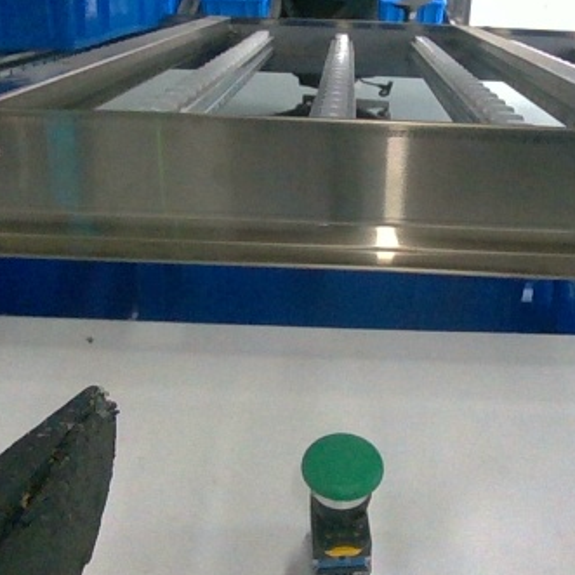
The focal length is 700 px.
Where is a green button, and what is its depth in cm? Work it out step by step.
Position in the image: (343, 466)
Endpoints: (303, 467), (383, 467)
Span in the image = 383 - 303 = 80 px
True span ~ 3.7 cm
Depth = focal length * true span / span in the image = 700 * 3.7 / 80 = 32.4 cm
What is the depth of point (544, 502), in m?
0.401
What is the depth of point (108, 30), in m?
1.029
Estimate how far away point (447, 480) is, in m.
0.414
